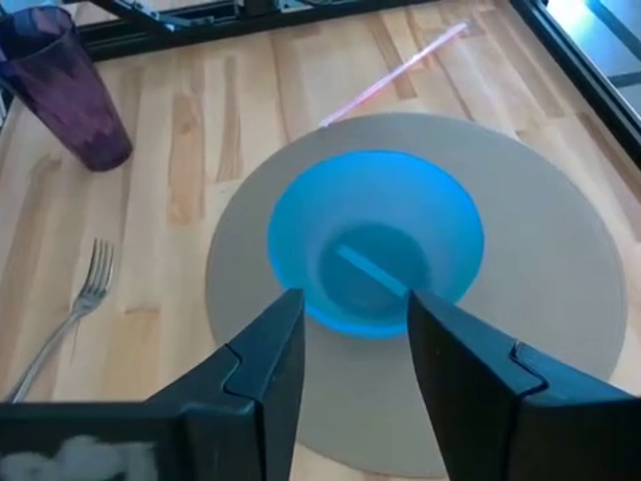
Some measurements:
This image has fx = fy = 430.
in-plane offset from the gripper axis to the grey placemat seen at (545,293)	7.1 inches to the right, then 4.7 inches down
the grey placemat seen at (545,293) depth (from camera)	14.6 inches
